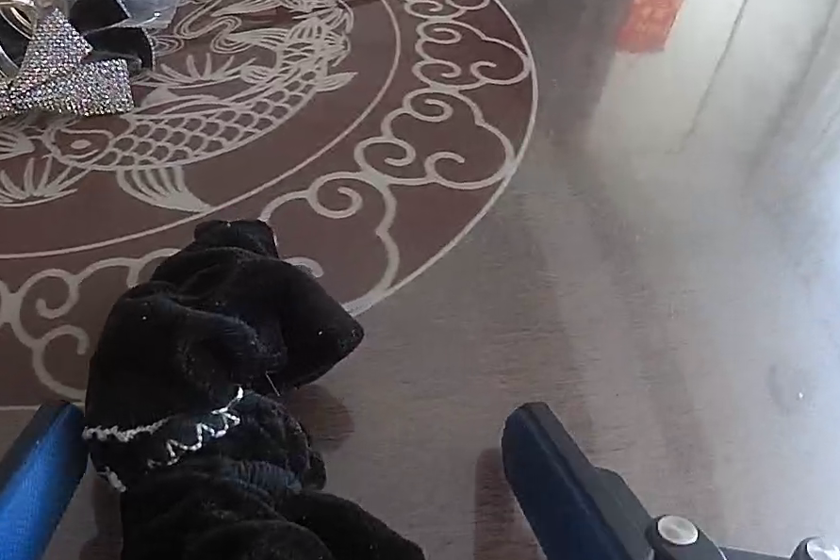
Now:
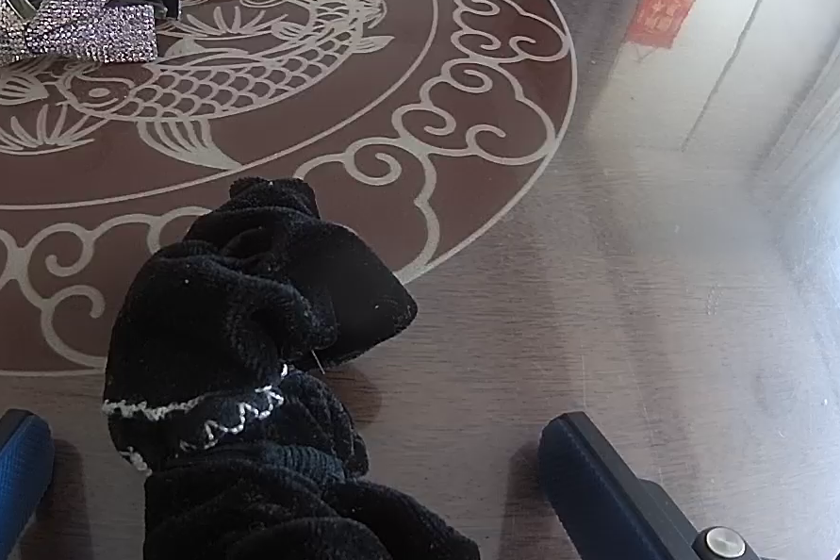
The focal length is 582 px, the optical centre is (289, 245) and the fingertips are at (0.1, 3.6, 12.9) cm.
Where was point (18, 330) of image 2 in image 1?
[12, 368]
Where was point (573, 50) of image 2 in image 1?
[535, 70]
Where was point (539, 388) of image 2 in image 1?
[500, 401]
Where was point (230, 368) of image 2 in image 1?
[188, 393]
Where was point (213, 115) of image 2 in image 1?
[186, 161]
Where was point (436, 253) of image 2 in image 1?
[396, 279]
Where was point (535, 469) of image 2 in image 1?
[496, 477]
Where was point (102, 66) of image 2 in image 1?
[82, 119]
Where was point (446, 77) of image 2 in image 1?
[407, 109]
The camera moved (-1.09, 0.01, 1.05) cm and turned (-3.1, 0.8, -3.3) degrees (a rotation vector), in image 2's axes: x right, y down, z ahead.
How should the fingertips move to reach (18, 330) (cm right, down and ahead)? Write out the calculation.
Match in image 1: (12, 368)
Lens distortion: too large to triangulate
Estimated depth ≈ 13.1 cm
Right of the camera ≈ -6.7 cm
Down from the camera ≈ 2.1 cm
From the fingertips = (right, down, depth) - fingertips = (-6.7, 2.1, 13.1) - (0.1, 3.6, 12.9) = (-6.8, -1.5, 0.2) cm
Would the fingertips close on that exact spot? no
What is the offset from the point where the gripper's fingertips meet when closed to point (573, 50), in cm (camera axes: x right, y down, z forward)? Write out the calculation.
Match in image 1: (535, 70)
Lens distortion: too large to triangulate
Estimated depth ≈ 20.1 cm
Right of the camera ≈ 11.3 cm
Down from the camera ≈ -7.7 cm
From the fingertips = (right, down, depth) - fingertips = (11.3, -7.7, 20.1) - (0.1, 3.6, 12.9) = (11.2, -11.3, 7.2) cm
Would the fingertips close on that exact spot? no
